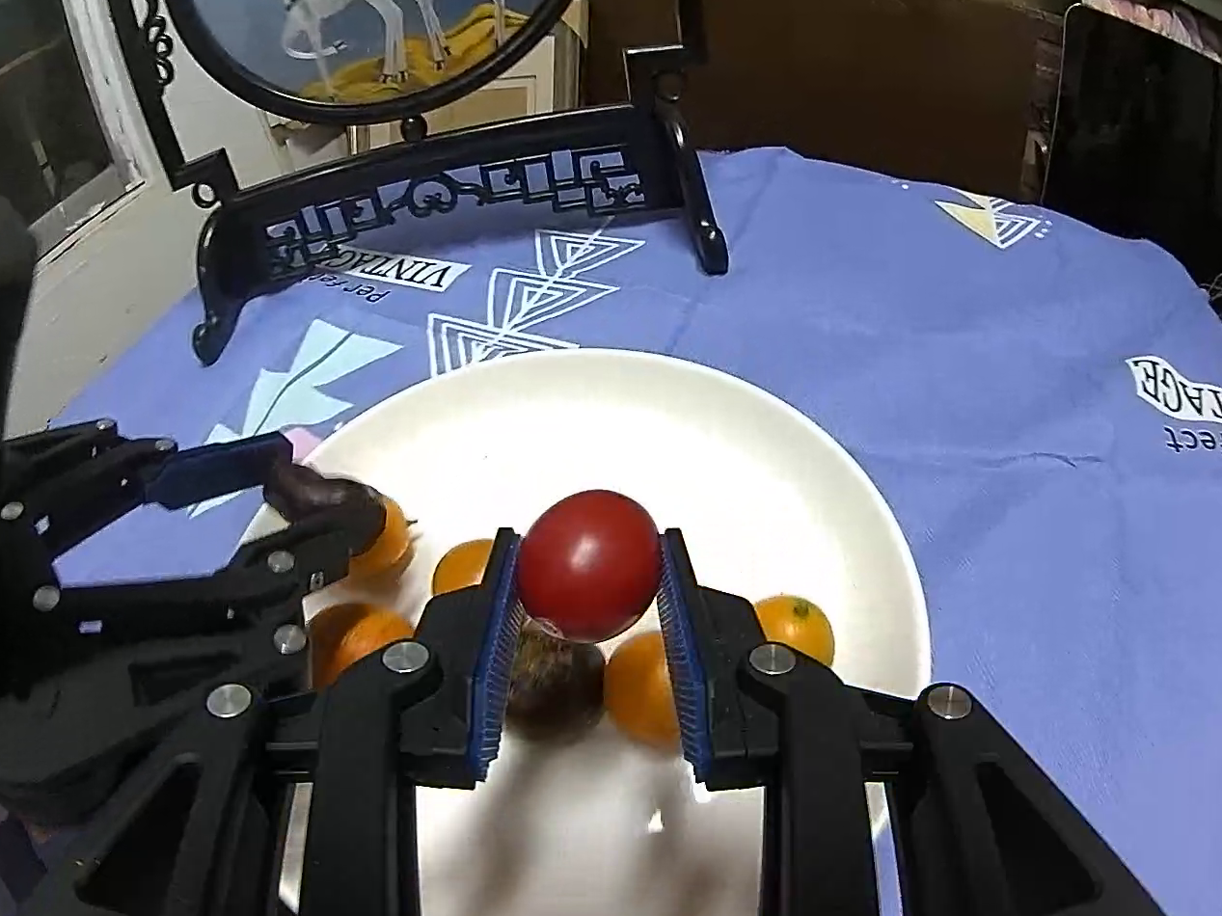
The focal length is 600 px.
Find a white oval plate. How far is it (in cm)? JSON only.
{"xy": [584, 869], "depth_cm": 13.9}
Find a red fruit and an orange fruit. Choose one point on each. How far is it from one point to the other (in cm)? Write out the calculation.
Red fruit: at (589, 564), depth: about 10.4 cm
Orange fruit: at (788, 621), depth: about 15.8 cm
Offset in the image plane: about 6.8 cm
Depth offset = 15.8 - 10.4 = 5.4 cm
Straight-line distance = sqrt(offset in the image plane^2 + depth offset^2) = sqrt(6.8^2 + 5.4^2) = 8.7 cm
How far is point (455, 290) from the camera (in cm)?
39.0
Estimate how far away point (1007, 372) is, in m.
0.26
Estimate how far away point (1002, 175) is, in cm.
78.3
